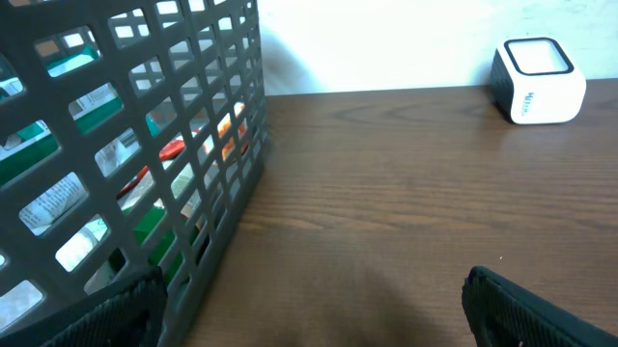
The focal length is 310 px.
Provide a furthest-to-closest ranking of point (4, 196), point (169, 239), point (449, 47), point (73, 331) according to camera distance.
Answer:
1. point (449, 47)
2. point (169, 239)
3. point (4, 196)
4. point (73, 331)

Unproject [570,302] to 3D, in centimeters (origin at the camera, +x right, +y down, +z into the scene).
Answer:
(19.3, 9.6, 23.1)

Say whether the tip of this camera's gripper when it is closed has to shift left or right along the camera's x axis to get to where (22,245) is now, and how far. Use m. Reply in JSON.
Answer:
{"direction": "left", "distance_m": 0.097}

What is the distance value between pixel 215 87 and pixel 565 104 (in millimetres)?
447

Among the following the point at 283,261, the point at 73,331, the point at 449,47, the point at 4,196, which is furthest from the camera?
the point at 449,47

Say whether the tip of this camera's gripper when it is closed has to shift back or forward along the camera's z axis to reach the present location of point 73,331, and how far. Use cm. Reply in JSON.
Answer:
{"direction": "back", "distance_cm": 3.3}

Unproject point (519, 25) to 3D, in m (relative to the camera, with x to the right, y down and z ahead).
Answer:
(0.331, -0.237, 0.495)

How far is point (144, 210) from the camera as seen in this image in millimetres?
164

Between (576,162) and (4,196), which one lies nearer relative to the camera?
(4,196)

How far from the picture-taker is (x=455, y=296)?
244mm

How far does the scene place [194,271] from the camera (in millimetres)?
229

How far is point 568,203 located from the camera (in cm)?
31.0

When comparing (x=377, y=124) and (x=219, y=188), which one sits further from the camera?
(x=377, y=124)

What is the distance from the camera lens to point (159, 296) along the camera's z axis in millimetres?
96

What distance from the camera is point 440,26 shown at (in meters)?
0.51

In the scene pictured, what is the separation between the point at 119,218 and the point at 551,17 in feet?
2.08

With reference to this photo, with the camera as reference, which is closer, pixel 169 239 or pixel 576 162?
pixel 169 239

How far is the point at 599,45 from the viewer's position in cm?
50.0

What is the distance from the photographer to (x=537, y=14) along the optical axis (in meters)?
0.48

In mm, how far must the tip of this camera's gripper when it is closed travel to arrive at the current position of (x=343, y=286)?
178

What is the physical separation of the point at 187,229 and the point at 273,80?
43.6 centimetres

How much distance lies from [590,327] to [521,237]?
262 mm

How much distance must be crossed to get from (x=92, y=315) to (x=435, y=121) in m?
0.47

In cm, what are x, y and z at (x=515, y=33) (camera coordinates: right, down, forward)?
(32.9, -22.8, 50.2)

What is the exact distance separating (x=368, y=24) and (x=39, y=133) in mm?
473

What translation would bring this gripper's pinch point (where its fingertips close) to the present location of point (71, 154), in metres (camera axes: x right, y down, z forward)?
(-0.091, -0.041, 0.024)

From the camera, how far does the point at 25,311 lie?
0.12 meters
